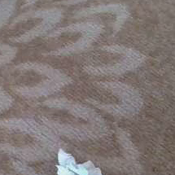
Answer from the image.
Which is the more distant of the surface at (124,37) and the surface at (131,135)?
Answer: My answer is the surface at (124,37).
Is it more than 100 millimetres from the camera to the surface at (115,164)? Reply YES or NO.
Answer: YES
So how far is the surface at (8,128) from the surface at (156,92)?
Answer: It's about 131 millimetres.
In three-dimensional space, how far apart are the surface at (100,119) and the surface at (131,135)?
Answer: Around 28 millimetres, point to point.
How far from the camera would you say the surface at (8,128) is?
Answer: It's about 263 millimetres away.
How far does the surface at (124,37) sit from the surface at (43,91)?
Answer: Around 95 millimetres.
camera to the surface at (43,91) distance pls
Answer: Looks like 283 millimetres.
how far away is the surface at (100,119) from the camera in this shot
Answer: 270 millimetres.
